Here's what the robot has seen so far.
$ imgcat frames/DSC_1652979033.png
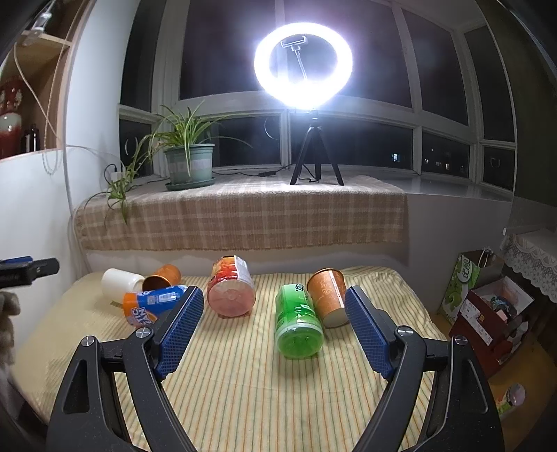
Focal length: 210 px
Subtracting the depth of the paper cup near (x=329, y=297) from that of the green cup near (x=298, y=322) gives -58 mm.
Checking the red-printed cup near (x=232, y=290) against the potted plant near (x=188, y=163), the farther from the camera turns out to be the potted plant.
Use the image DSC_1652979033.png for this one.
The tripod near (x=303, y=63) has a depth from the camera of 419 mm.
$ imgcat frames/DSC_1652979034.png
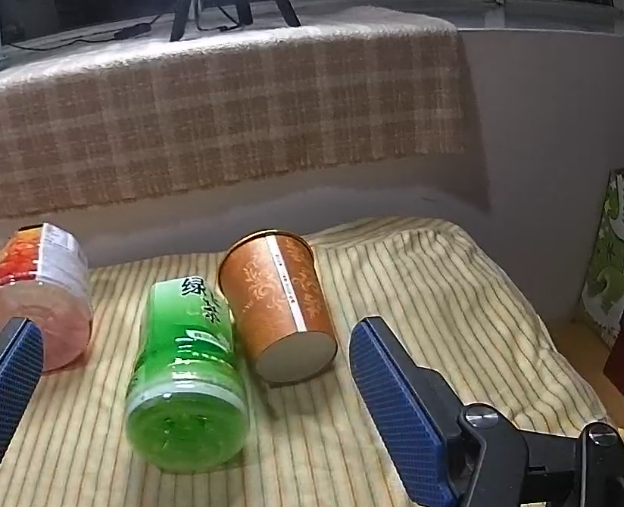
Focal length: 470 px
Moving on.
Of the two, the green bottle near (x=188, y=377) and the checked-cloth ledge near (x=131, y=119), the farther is the checked-cloth ledge.
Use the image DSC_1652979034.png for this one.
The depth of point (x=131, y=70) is 342 mm.
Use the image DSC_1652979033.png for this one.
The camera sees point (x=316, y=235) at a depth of 466 mm.
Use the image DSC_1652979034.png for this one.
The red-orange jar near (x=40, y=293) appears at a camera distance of 257 mm.
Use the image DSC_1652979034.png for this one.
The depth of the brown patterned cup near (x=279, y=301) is 274 mm.
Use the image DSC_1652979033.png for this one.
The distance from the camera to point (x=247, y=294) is 336 mm.
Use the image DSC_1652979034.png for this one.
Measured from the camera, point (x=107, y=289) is 376 mm away.
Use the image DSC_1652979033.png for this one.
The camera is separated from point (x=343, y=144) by 1124 mm.
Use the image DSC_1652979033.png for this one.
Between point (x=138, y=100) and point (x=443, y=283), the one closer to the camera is point (x=443, y=283).
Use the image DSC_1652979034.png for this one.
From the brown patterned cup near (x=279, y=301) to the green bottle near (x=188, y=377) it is 79 mm.
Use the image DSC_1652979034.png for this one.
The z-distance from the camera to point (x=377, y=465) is 232 mm.
